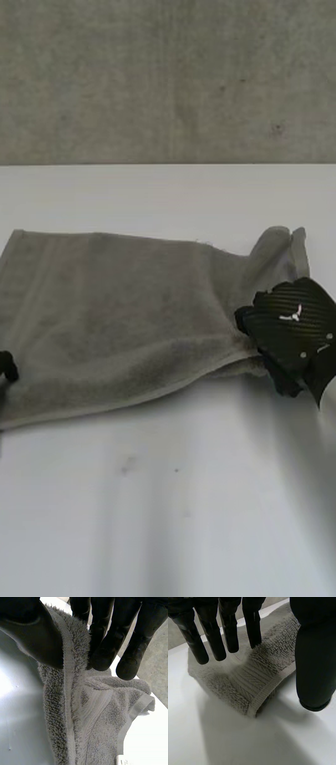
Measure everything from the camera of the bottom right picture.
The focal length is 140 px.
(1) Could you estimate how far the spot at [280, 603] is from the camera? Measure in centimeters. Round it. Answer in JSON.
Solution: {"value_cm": 75}
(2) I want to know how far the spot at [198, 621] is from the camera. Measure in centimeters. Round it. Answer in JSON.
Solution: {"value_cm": 64}
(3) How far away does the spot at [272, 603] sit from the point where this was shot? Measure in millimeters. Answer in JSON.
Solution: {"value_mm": 760}
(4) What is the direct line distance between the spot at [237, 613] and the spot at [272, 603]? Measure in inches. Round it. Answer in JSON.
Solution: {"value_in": 8}
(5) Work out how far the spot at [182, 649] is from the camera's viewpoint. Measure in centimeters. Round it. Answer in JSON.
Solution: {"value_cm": 60}
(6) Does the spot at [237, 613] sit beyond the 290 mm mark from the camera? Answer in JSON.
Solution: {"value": true}
